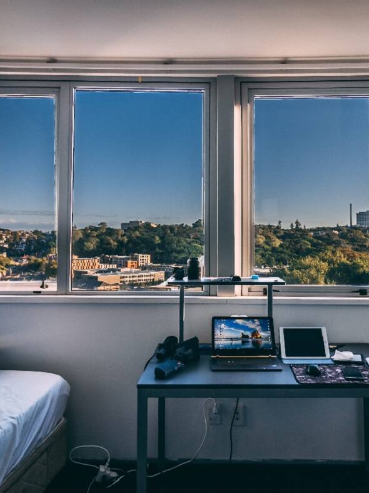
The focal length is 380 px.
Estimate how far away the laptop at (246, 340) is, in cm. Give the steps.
Endpoints: (210, 367), (282, 367)
Actual size ≈ 39.8 cm
Size in the image = 282 − 210 = 72 px
Depth = focal length × actual size / size in the image = 380 × 39.8 / 72 = 210.1 cm
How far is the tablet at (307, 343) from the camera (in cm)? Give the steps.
Endpoints: (279, 343), (328, 343)
Actual size ≈ 26.7 cm
Size in the image = 328 − 279 = 49 px
Depth = focal length × actual size / size in the image = 380 × 26.7 / 49 = 207.1 cm
